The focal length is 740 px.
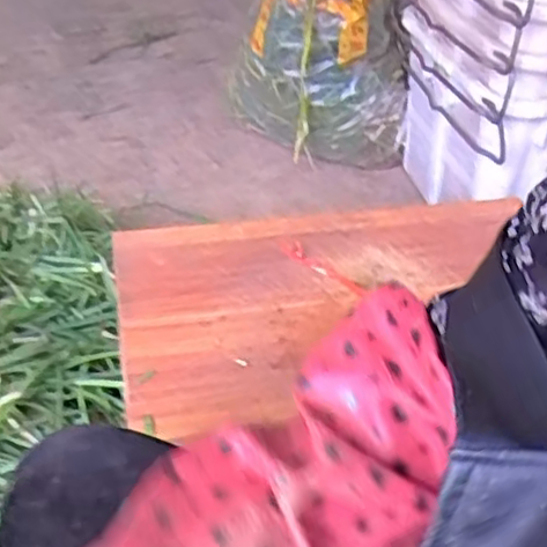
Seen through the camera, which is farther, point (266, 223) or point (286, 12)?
point (286, 12)

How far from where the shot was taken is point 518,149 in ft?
3.586

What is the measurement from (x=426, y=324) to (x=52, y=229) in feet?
2.997

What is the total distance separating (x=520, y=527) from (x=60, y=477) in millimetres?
280

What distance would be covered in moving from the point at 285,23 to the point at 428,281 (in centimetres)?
66.5

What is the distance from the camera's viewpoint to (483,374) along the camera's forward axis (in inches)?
11.28

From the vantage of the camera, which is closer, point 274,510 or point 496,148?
point 274,510

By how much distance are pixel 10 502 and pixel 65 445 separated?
1.68 inches

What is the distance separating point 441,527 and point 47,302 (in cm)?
85.0

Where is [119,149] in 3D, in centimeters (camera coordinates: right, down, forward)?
(-30.6, -24.8, 153.1)

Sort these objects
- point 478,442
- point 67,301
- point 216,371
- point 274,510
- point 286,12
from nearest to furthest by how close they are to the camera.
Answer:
point 478,442 → point 274,510 → point 216,371 → point 67,301 → point 286,12

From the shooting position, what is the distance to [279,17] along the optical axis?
130.4 cm

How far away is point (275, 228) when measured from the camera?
35.12 inches

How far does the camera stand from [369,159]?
4.760 ft

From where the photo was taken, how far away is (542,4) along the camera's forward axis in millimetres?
942

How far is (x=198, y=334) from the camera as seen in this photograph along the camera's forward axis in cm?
75.7

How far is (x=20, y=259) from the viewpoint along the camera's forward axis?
110.0 centimetres

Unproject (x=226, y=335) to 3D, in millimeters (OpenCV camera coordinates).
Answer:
(-47, 63, 758)

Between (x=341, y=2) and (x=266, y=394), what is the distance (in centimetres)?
82.0

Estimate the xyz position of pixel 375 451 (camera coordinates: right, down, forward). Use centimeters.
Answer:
(4.6, 8.1, 33.4)

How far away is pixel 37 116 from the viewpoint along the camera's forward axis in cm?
159.6

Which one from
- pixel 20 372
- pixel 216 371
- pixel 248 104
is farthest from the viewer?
pixel 248 104
